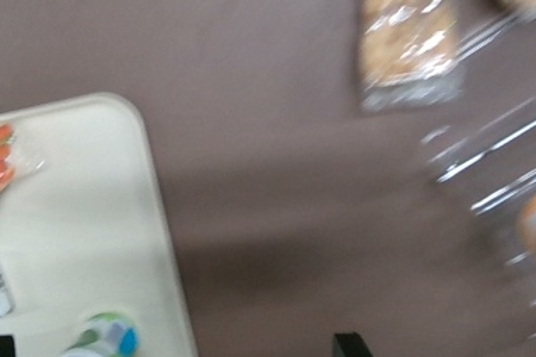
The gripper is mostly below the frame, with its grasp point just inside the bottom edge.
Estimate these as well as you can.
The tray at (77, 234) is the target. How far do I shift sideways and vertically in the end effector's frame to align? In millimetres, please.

left 108 millimetres, then down 54 millimetres

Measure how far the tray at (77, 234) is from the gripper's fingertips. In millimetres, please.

325 millimetres

